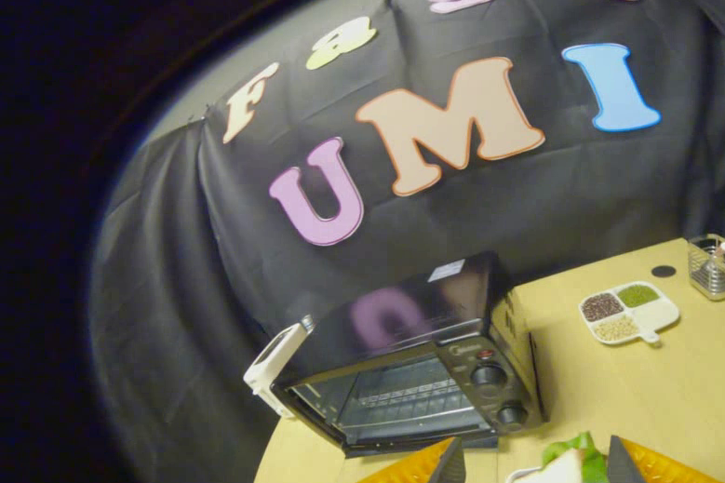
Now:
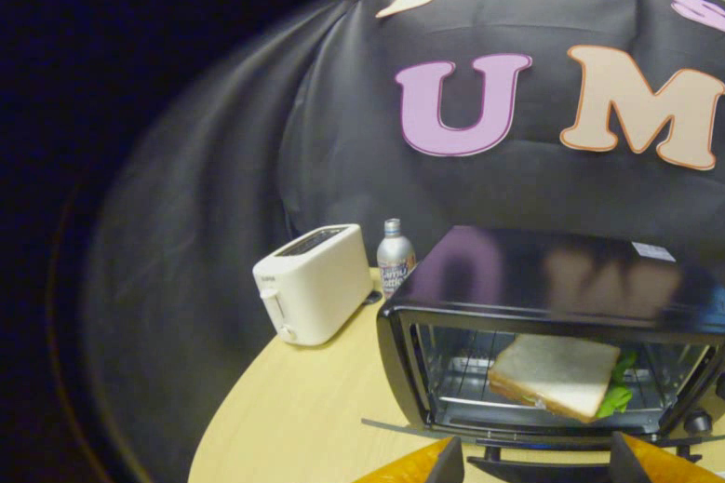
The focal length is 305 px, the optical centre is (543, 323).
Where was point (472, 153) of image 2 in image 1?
[352, 232]
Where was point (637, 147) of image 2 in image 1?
[459, 164]
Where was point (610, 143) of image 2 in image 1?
[435, 174]
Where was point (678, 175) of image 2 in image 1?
[516, 164]
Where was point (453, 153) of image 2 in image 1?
[341, 237]
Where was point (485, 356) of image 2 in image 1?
[378, 393]
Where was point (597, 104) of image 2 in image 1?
[404, 148]
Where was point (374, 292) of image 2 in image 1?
hidden
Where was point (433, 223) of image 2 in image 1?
[360, 294]
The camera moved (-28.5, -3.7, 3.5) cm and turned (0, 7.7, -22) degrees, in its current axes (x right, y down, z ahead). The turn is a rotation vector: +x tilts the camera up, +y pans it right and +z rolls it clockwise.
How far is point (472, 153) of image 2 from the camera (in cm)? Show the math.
Same point in image 1: (352, 232)
Lens distortion: too large to triangulate
Estimated depth ~ 54.0 cm
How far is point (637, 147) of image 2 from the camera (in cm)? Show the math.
Same point in image 1: (459, 164)
Lens distortion: too large to triangulate
Estimated depth ~ 51.3 cm
